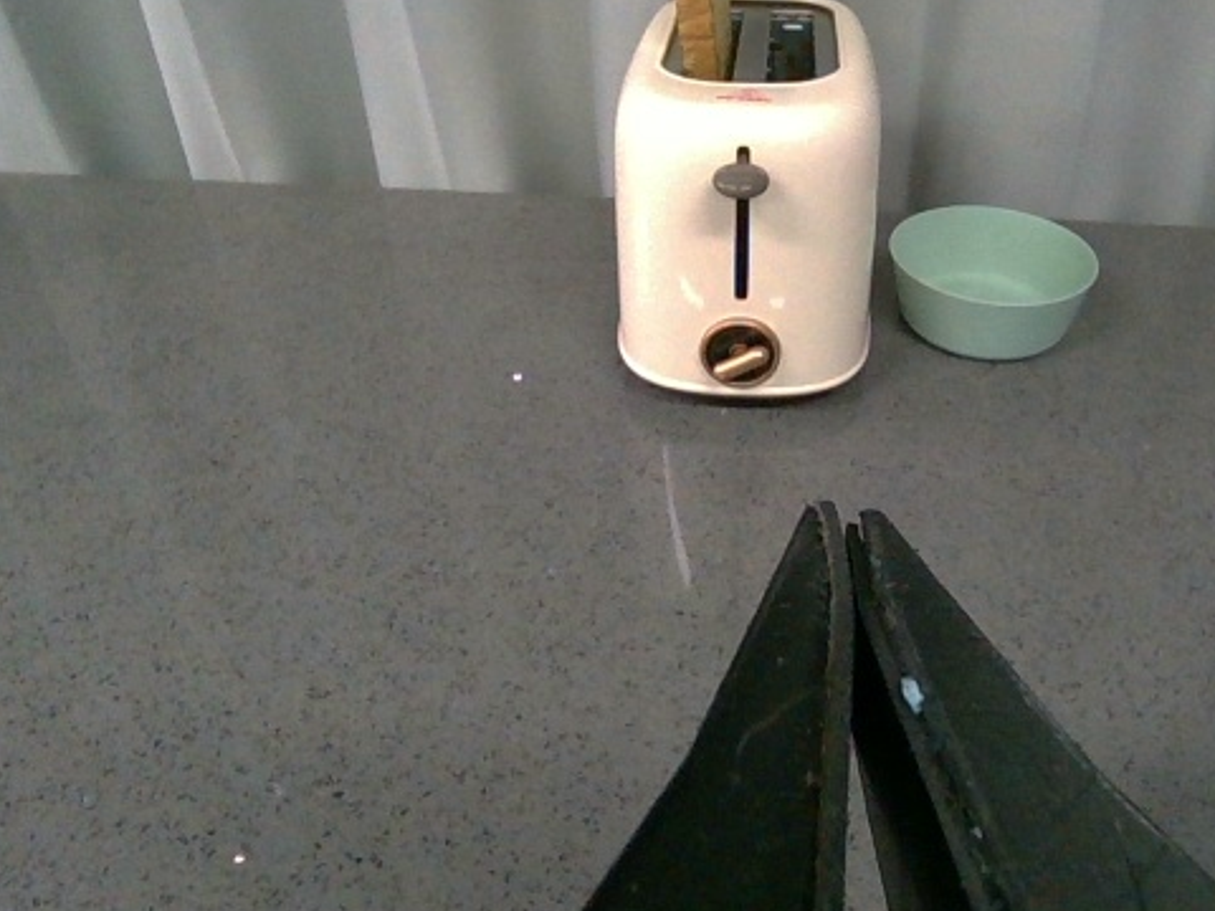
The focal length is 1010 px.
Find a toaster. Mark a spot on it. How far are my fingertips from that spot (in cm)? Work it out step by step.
Where the fingertips would meet: pixel (834, 543), depth: about 10.2 cm
Toaster: pixel (742, 183), depth: about 43.1 cm
Ahead = object depth - fingertip depth = 43.1 - 10.2 = 32.9 cm
Right of the fingertips: about -1.0 cm
Down from the fingertips: about -8.4 cm
Distance = sqrt(ahead^2 + right^2 + down^2) = sqrt(32.9^2 + (-1.0)^2 + (-8.4)^2) = 34.0 cm
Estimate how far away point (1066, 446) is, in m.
0.512
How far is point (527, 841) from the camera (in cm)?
32.7
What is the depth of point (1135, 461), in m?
0.501
